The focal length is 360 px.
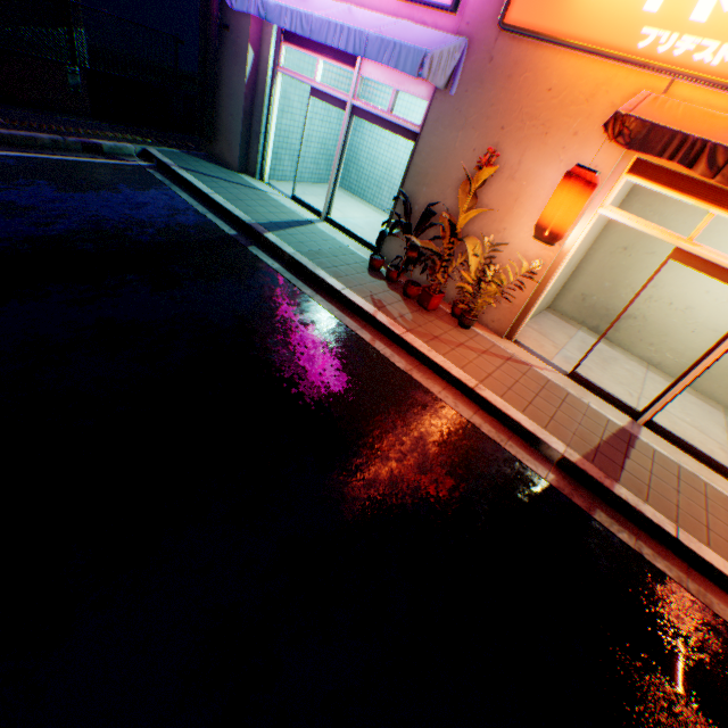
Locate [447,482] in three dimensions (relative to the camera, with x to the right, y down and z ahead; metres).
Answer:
(0.92, 1.30, 3.98)

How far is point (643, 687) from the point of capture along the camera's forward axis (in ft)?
9.71

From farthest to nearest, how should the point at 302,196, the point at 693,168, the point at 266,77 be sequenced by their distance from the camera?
the point at 302,196 > the point at 266,77 > the point at 693,168

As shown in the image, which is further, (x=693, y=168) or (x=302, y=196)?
(x=302, y=196)

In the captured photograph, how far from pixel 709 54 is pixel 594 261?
170 inches

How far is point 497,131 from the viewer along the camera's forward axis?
5730 millimetres

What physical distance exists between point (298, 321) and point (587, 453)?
14.4ft

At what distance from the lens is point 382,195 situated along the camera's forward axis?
427 inches

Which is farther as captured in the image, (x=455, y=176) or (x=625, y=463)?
(x=455, y=176)

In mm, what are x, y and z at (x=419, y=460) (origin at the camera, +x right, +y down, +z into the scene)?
(623, 1085, 4109)

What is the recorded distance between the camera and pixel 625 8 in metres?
4.34

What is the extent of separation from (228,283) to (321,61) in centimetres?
553

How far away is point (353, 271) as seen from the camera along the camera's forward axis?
276 inches

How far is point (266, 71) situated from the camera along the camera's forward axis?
326 inches

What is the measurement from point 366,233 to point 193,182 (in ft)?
13.3

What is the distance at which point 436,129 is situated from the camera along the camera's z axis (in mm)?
6312

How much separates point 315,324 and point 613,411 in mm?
4983

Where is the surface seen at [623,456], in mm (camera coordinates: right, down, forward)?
(3568, 1272, 4996)

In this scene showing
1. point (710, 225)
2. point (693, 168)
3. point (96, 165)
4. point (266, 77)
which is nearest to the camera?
point (693, 168)

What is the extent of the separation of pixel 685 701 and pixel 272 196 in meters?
10.4

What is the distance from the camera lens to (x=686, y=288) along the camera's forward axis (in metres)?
7.19

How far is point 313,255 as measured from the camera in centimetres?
703

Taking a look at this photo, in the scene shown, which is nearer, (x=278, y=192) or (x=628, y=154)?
(x=628, y=154)
